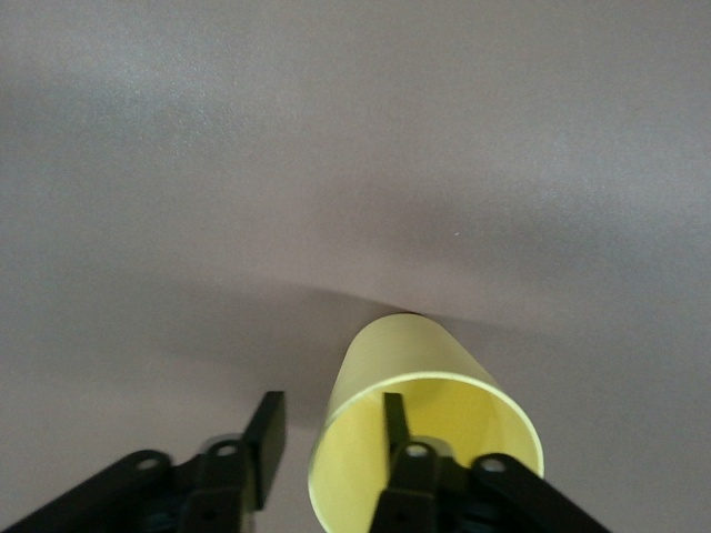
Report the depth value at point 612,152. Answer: 189 millimetres
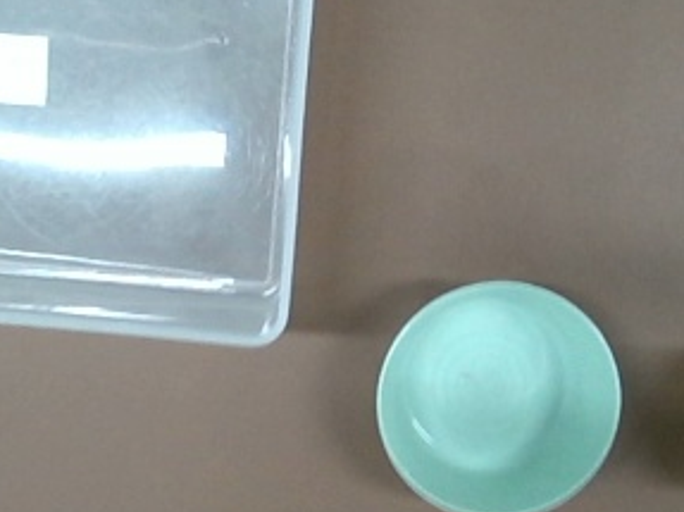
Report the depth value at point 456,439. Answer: 498 millimetres
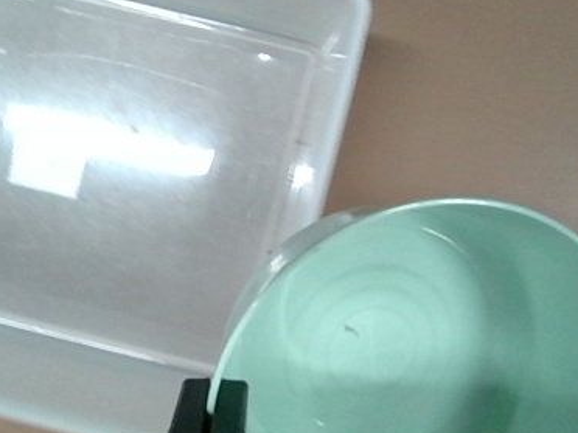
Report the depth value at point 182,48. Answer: 367 millimetres
